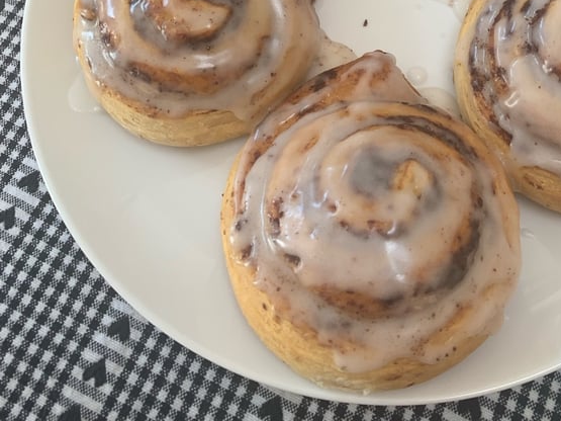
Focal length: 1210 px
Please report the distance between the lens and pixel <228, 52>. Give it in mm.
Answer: 419 millimeters
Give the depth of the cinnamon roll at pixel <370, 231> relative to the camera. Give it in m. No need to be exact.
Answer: 0.38 meters
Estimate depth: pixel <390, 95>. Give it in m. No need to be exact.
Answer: 0.42 meters
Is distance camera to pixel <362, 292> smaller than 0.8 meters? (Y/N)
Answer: Y
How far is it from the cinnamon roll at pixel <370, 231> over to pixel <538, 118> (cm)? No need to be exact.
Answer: 8 centimeters
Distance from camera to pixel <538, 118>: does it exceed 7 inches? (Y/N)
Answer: Y
